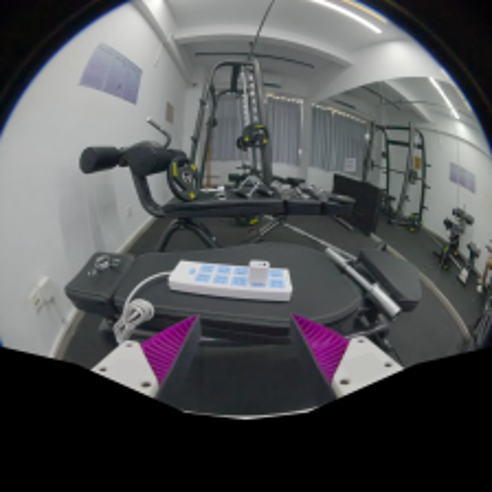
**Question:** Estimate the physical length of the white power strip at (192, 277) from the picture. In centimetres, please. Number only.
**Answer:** 29

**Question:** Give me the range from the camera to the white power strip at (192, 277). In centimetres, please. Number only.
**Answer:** 45

